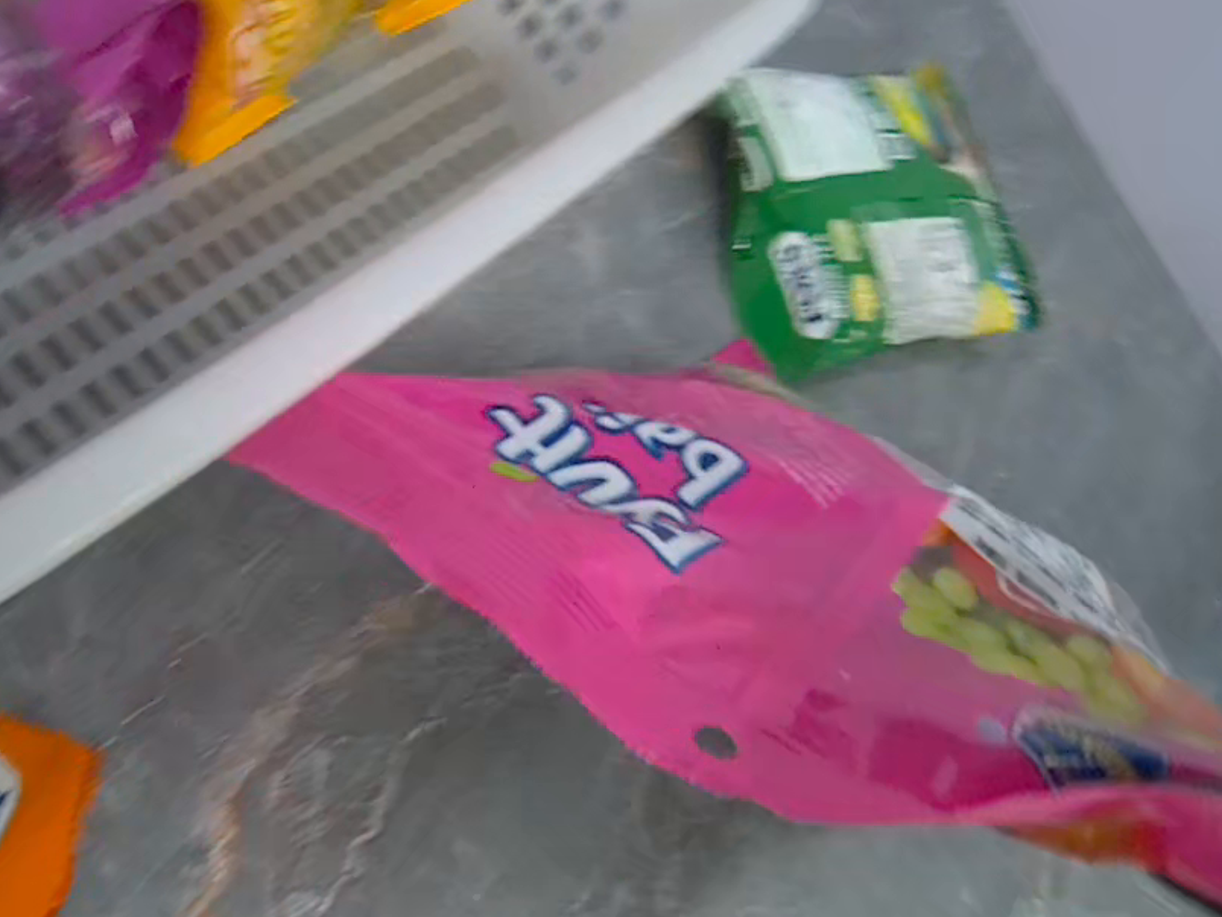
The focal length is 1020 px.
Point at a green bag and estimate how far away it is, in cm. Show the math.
Position in the image: (873, 260)
Edge pixels: (838, 78), (895, 345)
Span in pixels = sqrt((895 - 838)^2 + (345 - 78)^2) = 273 px
Actual span: about 11.7 cm
Distance = focal length * actual span / span in pixels = 1020 * 11.7 / 273 = 43.7 cm
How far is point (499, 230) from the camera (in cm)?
23.3
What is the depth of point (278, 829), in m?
0.274
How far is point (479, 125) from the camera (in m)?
0.377
